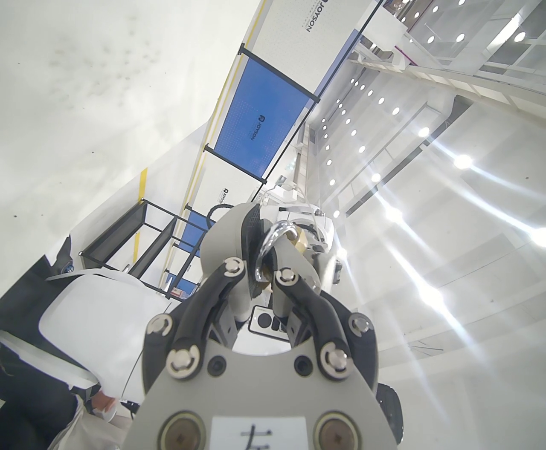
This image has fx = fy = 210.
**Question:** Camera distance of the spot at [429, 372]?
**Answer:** 548.6 cm.

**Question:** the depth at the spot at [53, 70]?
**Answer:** 13.3 cm.

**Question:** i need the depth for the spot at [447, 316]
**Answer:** 549.3 cm.

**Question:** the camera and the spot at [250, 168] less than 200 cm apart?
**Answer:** No.

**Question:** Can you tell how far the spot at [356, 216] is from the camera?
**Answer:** 882.2 cm.

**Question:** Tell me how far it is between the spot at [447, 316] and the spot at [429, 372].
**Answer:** 172.4 cm.

